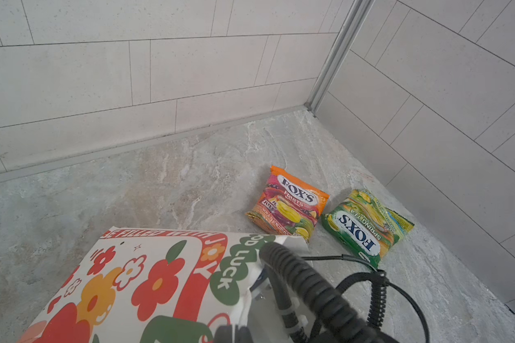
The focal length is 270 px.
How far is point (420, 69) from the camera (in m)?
0.617
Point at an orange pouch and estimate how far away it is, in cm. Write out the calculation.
Location: (290, 204)
Edges: (262, 194), (317, 222)
Size in pixels = sqrt((317 - 262)^2 + (222 - 194)^2) = 62 px
Physical size ≈ 12.4 cm
Depth = focal length * physical size / size in pixels = 270 * 12.4 / 62 = 54.0 cm
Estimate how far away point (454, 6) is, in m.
0.542
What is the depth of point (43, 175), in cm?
48.7
